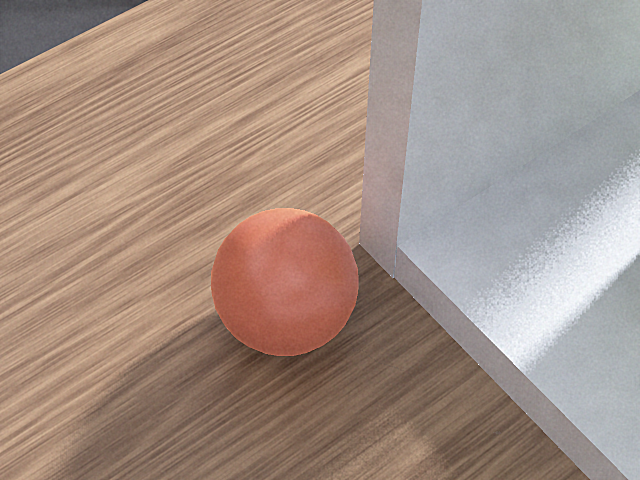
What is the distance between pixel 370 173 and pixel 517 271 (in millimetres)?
49

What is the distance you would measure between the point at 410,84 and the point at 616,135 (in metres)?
0.103

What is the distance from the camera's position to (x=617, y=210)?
1.085ft

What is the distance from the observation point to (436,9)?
0.254 metres

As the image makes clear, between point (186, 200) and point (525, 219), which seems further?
point (186, 200)

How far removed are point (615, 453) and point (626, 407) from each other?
14 millimetres

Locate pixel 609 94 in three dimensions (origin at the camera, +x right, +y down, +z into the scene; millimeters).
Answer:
(87, -44, 346)

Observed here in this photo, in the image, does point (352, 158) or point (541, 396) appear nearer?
point (541, 396)

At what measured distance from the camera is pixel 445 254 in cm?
32.1

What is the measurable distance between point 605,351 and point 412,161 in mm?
72

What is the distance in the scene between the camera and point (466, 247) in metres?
0.323

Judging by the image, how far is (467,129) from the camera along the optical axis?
0.302 metres

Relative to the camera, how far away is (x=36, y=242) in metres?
0.342

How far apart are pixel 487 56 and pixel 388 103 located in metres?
0.027

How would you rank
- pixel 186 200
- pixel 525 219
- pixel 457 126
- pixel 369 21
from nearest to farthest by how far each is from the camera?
pixel 457 126
pixel 525 219
pixel 186 200
pixel 369 21

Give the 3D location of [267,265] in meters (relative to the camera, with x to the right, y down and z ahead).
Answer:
(-0.013, 0.006, 0.291)

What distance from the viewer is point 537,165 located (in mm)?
340

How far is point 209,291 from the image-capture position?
0.332 m

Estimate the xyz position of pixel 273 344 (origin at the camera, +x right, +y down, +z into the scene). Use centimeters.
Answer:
(-1.2, 2.7, 29.9)

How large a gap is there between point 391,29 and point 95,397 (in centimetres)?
12.9

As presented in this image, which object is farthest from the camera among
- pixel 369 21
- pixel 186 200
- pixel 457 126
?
pixel 369 21

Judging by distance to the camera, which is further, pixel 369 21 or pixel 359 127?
pixel 369 21

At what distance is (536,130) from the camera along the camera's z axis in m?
0.330
